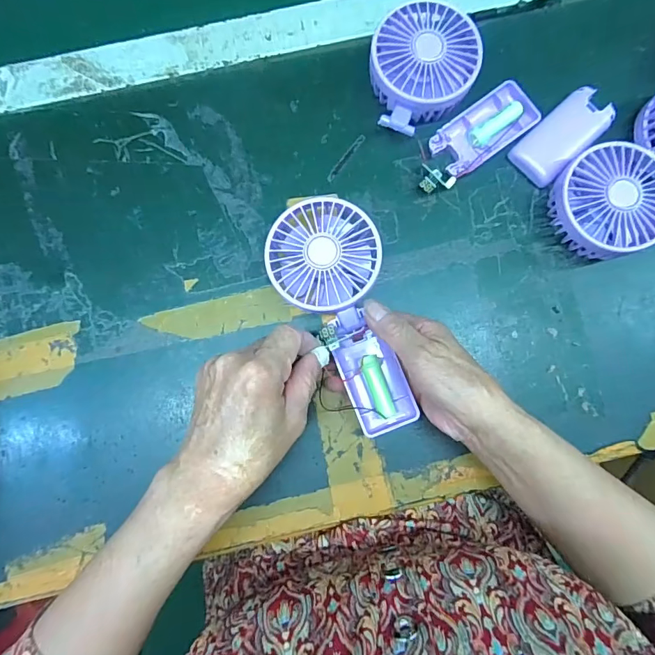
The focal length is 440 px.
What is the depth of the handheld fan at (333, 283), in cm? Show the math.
Endpoints: (311, 196), (372, 439)
Actual span ≈ 19.0 cm
Span in pixels = sqrt((372 - 311)^2 + (439 - 196)^2) = 251 px
Depth = focal length * actual span / span in pixels = 440 * 19.0 / 251 = 33.3 cm
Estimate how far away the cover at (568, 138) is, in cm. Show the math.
Endpoints: (529, 180), (611, 104)
Actual span ≈ 9.6 cm
Span in pixels = sqrt((611 - 529)^2 + (180 - 104)^2) = 112 px
Depth = focal length * actual span / span in pixels = 440 * 9.6 / 112 = 37.7 cm
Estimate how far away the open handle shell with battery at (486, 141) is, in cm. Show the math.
Endpoints: (419, 187), (533, 104)
Actual span ≈ 11.9 cm
Span in pixels = sqrt((533 - 419)^2 + (187 - 104)^2) = 141 px
Depth = focal length * actual span / span in pixels = 440 * 11.9 / 141 = 37.1 cm
